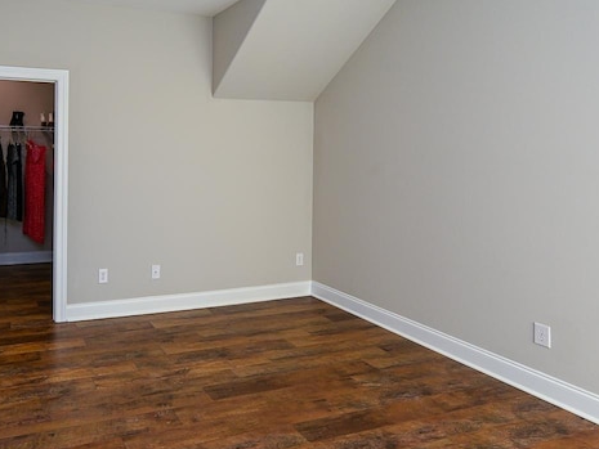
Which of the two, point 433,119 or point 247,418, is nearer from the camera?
point 247,418

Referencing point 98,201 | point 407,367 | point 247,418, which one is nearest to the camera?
point 247,418

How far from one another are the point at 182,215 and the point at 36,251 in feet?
10.1

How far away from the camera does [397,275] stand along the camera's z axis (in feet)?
15.3

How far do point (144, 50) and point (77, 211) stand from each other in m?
1.44

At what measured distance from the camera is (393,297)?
471cm

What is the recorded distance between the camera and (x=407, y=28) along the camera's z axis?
175 inches

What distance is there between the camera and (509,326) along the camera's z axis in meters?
3.71

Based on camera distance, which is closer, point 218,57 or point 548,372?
point 548,372

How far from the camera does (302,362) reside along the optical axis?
394 centimetres

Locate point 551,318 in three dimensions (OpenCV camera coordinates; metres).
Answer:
(1.40, 0.52, 3.44)

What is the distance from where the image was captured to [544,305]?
3481 mm

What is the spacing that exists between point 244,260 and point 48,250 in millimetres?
3191

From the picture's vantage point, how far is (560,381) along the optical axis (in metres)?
3.38

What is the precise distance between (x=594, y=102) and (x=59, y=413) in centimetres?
316

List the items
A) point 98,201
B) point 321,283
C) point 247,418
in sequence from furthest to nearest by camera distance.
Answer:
point 321,283
point 98,201
point 247,418

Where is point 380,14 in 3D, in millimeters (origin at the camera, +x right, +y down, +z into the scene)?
(616, -1605, 4667)

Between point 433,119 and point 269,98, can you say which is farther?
point 269,98

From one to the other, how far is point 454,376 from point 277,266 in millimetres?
2321

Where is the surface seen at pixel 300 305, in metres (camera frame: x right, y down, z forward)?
(0.01, 0.74, 5.47)

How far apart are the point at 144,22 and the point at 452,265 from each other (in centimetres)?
310

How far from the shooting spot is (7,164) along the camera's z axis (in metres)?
6.78

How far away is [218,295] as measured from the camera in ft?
17.7
